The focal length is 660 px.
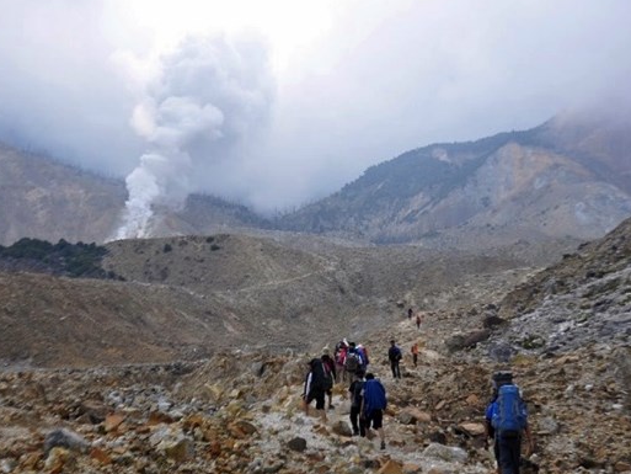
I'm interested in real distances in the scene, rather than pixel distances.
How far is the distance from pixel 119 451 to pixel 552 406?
8.10m

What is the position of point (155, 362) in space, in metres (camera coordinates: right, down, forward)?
(-8.69, 6.82, 35.88)

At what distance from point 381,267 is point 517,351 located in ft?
178

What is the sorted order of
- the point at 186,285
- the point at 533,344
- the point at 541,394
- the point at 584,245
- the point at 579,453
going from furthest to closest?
the point at 186,285, the point at 584,245, the point at 533,344, the point at 541,394, the point at 579,453

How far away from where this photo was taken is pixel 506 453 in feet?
26.1

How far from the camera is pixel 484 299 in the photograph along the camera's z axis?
145 feet

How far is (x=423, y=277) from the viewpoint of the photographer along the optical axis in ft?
223

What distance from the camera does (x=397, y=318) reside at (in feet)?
169

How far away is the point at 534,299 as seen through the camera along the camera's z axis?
26475 mm

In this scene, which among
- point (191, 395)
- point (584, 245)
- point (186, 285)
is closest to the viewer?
point (191, 395)

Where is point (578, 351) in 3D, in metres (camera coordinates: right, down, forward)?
(6.39, 2.78, 15.96)

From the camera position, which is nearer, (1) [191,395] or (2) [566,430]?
(2) [566,430]

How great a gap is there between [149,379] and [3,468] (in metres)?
21.6

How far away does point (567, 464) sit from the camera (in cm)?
992

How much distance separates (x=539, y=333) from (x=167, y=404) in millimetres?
11309

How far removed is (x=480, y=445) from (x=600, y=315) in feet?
29.8

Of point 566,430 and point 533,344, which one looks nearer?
point 566,430

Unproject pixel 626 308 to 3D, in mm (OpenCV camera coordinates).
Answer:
(8705, 1998, 18386)

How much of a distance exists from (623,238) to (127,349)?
90.0 ft

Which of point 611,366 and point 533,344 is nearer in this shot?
point 611,366

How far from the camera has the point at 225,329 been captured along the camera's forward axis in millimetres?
50082

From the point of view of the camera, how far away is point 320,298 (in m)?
62.0

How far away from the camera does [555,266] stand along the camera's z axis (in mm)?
31731
